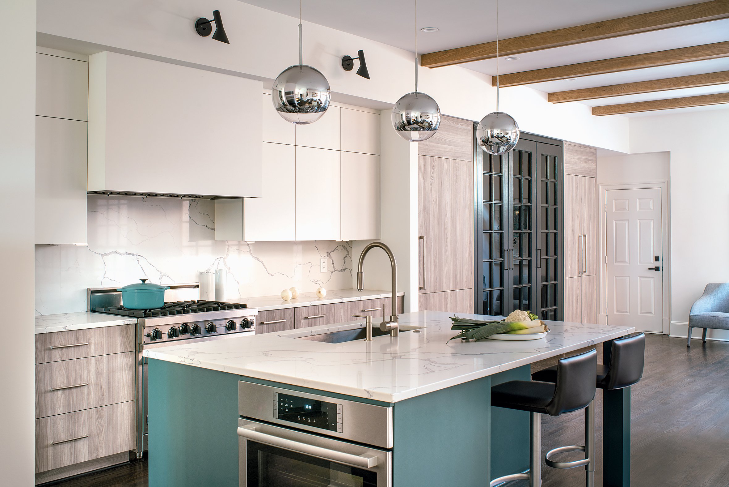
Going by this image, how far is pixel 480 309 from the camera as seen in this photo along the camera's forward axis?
629cm

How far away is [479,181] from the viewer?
249 inches

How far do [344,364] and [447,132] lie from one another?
3955 mm

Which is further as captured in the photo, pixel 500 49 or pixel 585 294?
pixel 585 294

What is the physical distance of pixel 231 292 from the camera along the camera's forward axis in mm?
4848

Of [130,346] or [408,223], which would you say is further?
[408,223]

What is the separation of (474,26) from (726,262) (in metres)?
5.60

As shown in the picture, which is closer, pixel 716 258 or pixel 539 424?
pixel 539 424

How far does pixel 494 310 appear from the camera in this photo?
21.4ft

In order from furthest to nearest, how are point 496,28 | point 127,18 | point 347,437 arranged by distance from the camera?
point 496,28 > point 127,18 > point 347,437

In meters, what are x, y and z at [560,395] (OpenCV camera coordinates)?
(0.79, 0.61, 2.52)

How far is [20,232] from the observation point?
270 centimetres

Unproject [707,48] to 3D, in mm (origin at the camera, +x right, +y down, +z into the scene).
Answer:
(2907, -1650, 5289)

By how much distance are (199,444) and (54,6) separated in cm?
244

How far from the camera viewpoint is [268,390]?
2.22m

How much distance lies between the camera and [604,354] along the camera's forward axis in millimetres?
3498

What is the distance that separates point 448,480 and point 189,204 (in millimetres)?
3108

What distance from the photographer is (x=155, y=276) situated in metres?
4.40

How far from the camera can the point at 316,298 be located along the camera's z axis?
4.98 m

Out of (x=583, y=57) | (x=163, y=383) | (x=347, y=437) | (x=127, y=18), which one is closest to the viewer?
(x=347, y=437)

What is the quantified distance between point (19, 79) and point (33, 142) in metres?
0.27

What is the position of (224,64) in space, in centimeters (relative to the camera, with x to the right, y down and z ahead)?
(-93, -118, 411)

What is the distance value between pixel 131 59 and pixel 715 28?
4355mm
